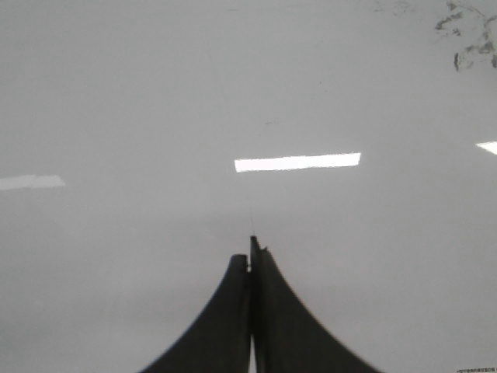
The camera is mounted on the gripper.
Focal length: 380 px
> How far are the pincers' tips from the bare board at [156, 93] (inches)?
9.9in
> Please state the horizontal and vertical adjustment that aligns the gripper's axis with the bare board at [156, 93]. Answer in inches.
left 3.2in / up 0.9in
